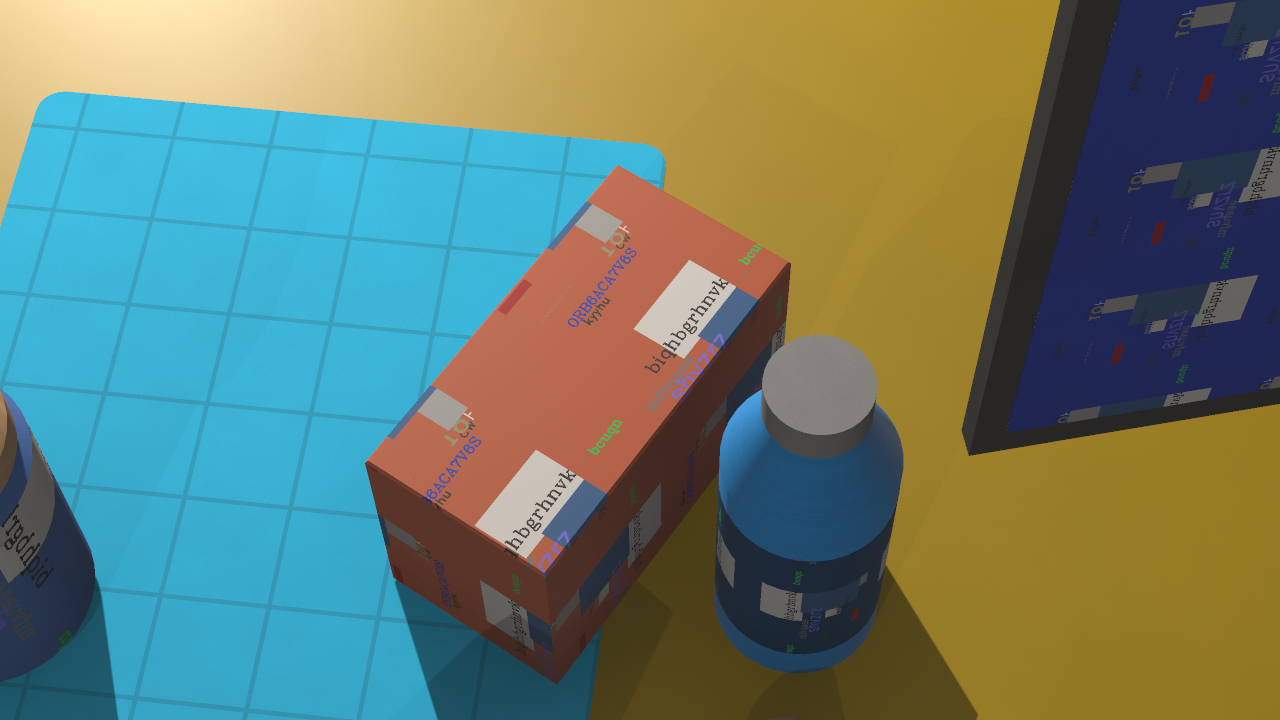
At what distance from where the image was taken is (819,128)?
80.5 cm

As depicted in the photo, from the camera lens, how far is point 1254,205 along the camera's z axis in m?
0.535

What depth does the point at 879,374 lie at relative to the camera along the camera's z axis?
75.5cm

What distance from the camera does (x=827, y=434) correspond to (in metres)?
0.592

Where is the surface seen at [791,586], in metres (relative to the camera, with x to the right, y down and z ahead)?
(0.043, 0.064, 0.649)

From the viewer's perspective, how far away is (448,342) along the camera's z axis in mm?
762

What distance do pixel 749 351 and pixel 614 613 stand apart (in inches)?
3.65

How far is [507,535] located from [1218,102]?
240 mm

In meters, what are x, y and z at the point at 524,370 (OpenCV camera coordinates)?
(-0.033, 0.003, 0.665)

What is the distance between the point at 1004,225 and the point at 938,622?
0.150 metres

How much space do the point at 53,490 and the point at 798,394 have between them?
224mm

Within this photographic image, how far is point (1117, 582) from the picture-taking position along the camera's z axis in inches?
28.20

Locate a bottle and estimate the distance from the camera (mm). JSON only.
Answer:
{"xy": [806, 508], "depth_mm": 616}

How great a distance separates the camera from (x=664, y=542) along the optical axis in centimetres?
72.3

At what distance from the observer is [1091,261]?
54.4 centimetres

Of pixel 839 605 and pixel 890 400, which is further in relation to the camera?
pixel 890 400

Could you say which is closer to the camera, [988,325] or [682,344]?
[988,325]

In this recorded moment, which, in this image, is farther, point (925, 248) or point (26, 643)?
point (925, 248)
